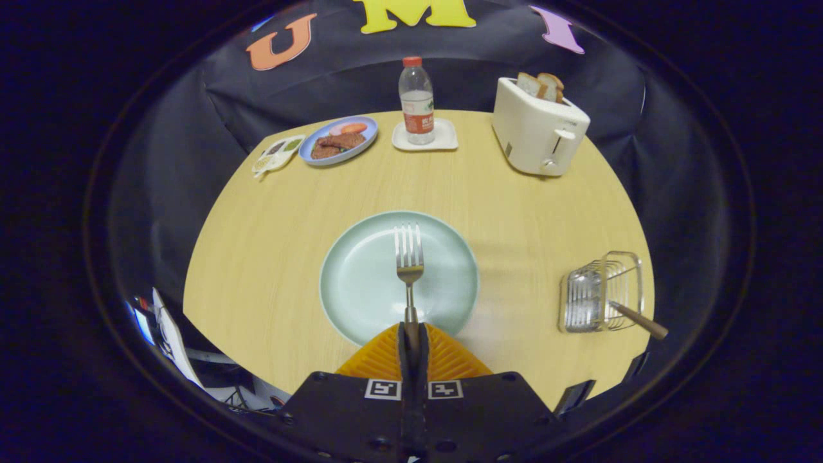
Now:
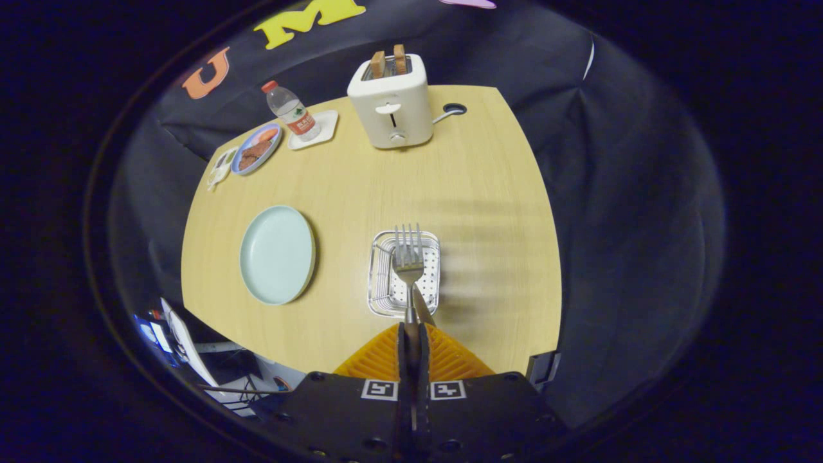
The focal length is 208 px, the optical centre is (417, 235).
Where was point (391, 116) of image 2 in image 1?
[558, 141]
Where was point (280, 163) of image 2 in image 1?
[381, 161]
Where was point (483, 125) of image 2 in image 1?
[587, 167]
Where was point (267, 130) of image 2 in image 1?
[352, 124]
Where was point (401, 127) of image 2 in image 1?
[556, 155]
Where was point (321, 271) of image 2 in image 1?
[478, 305]
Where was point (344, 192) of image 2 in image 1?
[496, 211]
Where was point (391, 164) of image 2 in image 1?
[536, 191]
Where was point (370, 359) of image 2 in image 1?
on the gripper
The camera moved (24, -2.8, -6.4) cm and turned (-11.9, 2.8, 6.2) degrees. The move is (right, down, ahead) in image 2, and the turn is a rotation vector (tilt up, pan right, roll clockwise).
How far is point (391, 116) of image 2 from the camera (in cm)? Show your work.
Same point in image 1: (558, 141)
Lens distortion: too large to triangulate
Depth by eye: about 27.4 cm
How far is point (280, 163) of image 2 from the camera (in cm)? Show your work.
Same point in image 1: (381, 161)
Lens distortion: too large to triangulate
Depth by eye: about 41.4 cm
